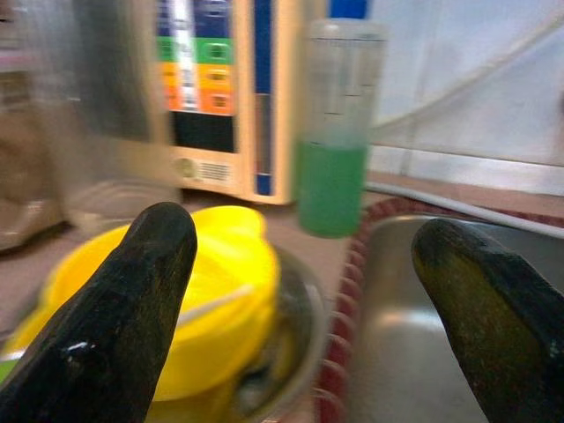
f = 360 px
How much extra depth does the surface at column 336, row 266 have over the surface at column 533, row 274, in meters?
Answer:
0.207
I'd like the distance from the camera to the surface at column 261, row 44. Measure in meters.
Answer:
0.263
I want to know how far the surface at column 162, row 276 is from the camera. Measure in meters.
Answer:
0.075
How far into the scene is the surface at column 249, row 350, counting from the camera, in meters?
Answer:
0.161
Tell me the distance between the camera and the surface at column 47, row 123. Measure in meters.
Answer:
0.254
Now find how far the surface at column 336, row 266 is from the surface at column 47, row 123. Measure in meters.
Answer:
0.239
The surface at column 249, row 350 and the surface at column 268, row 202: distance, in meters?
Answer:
0.177
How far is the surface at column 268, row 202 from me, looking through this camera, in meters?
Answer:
0.322
